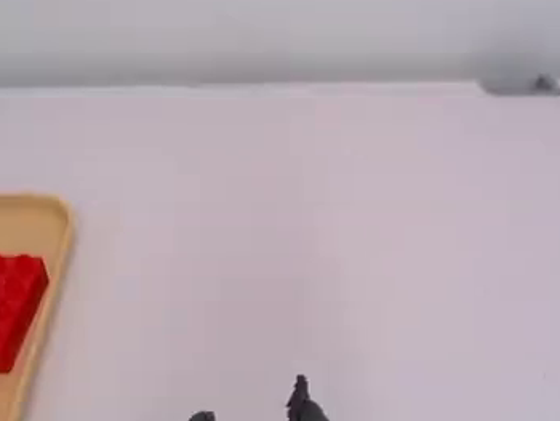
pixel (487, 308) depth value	13.5 in
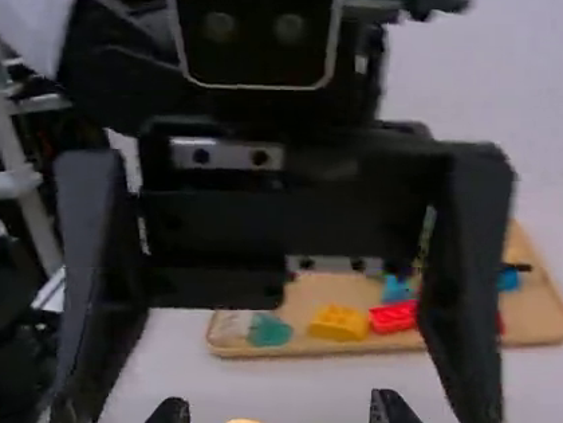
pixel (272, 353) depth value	21.2 in
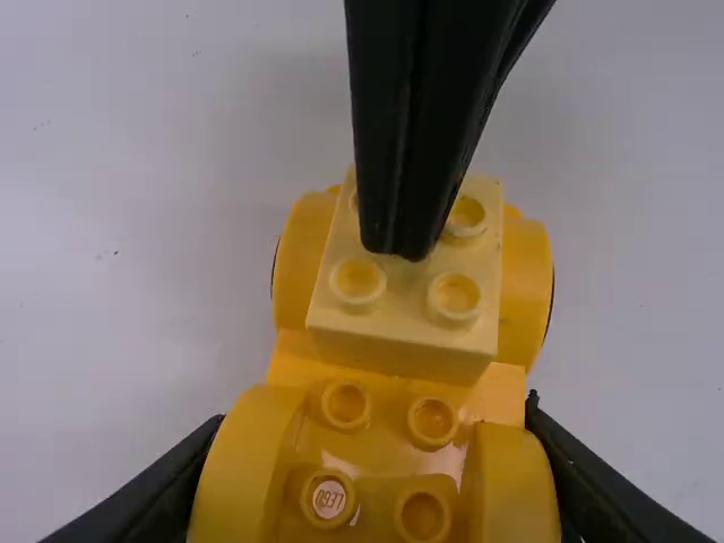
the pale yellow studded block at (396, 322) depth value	2.8 in
